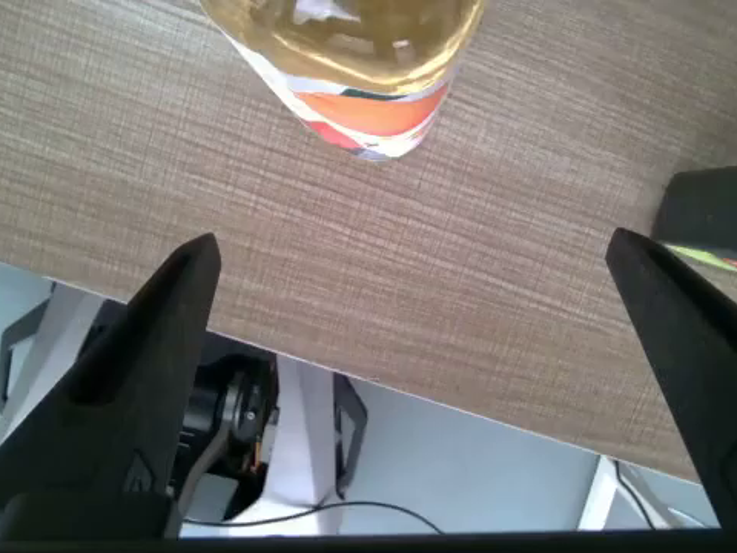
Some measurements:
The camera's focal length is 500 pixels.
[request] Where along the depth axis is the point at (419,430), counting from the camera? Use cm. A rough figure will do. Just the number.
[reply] 106
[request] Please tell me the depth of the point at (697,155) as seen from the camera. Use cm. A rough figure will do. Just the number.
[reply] 24
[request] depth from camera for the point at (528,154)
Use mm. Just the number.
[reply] 235
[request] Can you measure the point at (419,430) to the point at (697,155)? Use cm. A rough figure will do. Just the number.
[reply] 91
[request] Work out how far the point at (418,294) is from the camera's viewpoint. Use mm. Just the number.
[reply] 244
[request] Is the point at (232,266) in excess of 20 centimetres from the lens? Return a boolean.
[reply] True
